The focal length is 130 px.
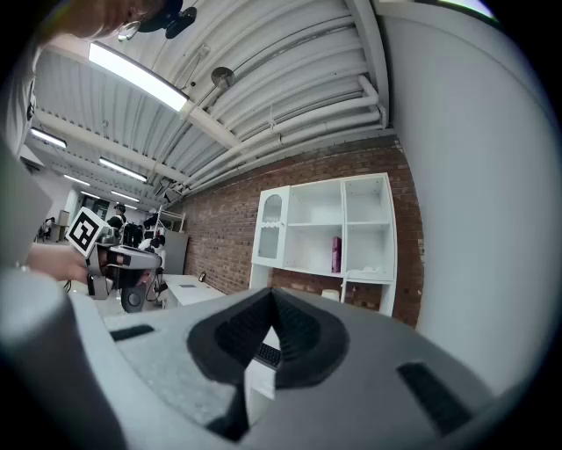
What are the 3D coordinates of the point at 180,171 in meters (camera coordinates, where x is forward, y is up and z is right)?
(2.430, 1.157, -2.155)

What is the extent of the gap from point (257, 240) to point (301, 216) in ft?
1.47

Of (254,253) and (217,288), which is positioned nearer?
(254,253)

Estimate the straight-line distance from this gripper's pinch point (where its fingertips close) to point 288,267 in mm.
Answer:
859

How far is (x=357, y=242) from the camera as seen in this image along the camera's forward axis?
91.8 centimetres

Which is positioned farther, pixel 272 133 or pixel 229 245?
pixel 229 245

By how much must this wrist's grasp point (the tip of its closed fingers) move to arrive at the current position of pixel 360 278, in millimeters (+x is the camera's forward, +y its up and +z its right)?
(551, -255, 476)

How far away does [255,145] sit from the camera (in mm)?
1482

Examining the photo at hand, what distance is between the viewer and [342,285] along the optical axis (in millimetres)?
694

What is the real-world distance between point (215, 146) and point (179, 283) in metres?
2.10

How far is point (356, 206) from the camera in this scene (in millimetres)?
977

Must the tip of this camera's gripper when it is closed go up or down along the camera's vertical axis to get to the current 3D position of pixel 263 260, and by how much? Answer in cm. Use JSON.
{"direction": "down", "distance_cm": 23.1}

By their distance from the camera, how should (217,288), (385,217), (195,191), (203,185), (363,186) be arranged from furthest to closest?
(195,191) → (203,185) → (217,288) → (363,186) → (385,217)

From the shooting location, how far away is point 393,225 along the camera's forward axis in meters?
0.63

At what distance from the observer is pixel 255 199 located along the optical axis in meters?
1.68

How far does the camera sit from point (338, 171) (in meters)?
1.19

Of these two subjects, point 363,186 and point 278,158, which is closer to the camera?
point 363,186

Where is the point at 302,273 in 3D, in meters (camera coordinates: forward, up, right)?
(1.138, -0.444, 0.217)

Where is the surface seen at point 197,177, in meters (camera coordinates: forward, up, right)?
(2.162, 0.856, -1.498)

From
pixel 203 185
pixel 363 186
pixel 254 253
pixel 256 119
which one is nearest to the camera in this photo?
pixel 363 186

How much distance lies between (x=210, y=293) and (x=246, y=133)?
6.840 ft

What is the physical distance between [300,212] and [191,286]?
1.68 meters

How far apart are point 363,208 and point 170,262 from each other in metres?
2.94

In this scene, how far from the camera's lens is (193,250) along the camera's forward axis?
2.21 metres

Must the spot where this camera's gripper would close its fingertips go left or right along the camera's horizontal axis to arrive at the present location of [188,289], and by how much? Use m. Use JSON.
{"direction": "left", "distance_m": 1.110}

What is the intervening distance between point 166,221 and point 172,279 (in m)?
2.13

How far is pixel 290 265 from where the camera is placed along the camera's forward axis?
1002 mm
